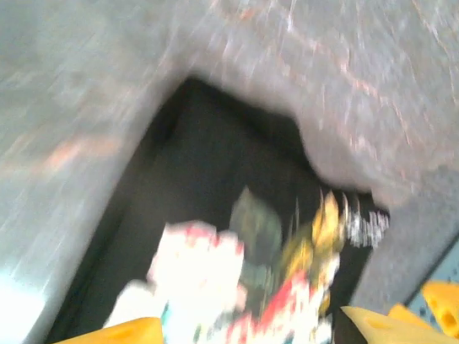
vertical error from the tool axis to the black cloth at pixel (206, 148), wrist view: 1.6 cm up
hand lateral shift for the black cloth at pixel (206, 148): 2.5 cm left
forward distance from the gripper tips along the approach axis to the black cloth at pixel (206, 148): 11.7 cm
